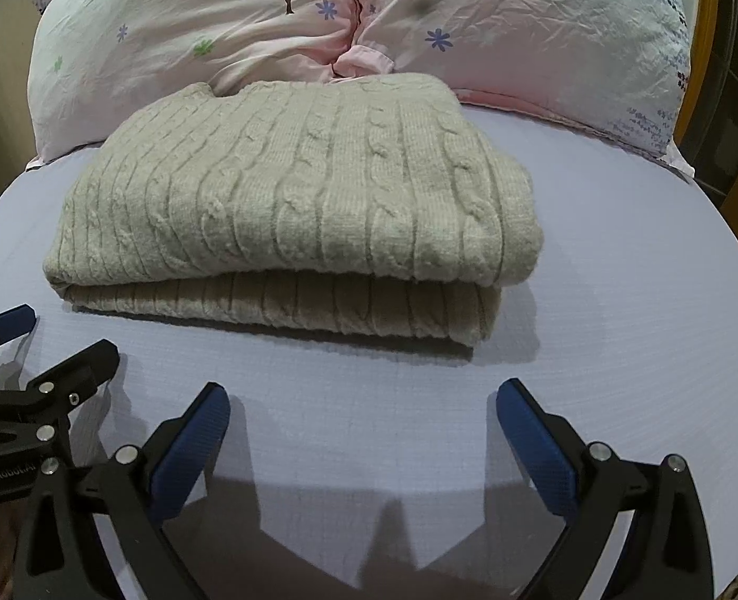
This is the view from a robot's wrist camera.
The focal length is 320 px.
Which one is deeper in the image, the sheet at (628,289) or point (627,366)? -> It would be the sheet at (628,289).
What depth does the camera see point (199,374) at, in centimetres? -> Close to 12.3 cm.
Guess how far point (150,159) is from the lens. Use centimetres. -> The camera is 11.3 cm from point (150,159).
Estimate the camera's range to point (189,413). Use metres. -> 0.085 m.
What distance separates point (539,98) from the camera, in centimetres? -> Somewhere near 26.6 cm.
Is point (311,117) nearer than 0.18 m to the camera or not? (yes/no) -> yes
